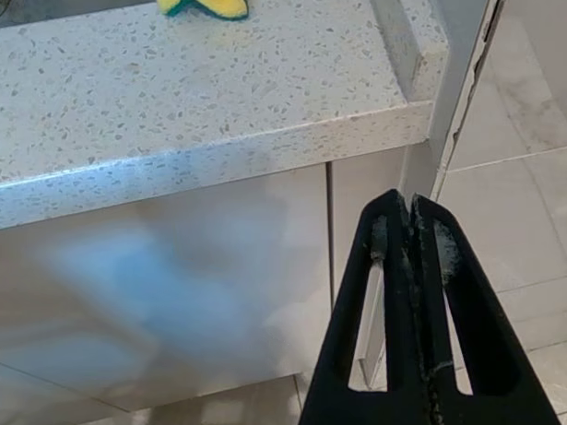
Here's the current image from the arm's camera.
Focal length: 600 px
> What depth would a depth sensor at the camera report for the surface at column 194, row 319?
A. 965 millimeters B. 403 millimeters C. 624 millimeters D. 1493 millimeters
C
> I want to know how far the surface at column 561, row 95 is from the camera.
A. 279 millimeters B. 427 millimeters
A
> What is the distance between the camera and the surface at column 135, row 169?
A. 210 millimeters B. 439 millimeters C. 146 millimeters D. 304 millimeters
D
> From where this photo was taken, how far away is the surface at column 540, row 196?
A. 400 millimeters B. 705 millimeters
A
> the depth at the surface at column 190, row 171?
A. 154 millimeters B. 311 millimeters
B
